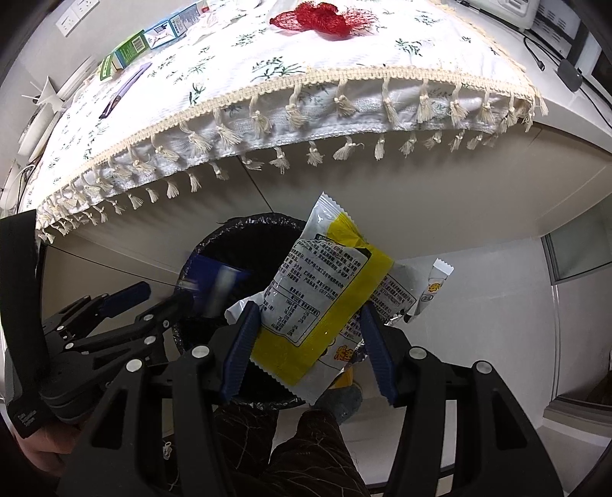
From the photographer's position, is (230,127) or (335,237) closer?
(335,237)

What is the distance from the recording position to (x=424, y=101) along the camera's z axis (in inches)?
5.17

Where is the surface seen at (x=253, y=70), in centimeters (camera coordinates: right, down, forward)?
(-4.1, -12.4, 12.6)

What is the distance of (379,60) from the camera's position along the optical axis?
11.7cm

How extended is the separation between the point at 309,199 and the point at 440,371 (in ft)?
0.97

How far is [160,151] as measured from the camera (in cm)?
15.5

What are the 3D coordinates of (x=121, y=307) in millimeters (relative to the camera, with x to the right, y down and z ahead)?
(-167, 52, 153)

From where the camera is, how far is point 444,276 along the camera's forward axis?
0.13 meters

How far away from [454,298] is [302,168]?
2.854ft

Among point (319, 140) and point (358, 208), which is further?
point (358, 208)

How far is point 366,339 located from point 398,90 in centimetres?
16.0

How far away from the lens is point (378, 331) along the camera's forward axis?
9.1cm

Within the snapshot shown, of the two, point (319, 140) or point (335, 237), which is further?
point (319, 140)

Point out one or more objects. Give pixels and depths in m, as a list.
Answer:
- yellow-and-silver snack packet [324,290]: 0.118 m
- fringed floral tablecloth [267,95]: 0.135 m

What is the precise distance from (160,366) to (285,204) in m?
0.30

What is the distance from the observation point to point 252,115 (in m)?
0.15

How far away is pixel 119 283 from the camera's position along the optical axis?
0.44 meters

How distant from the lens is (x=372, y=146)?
0.641ft
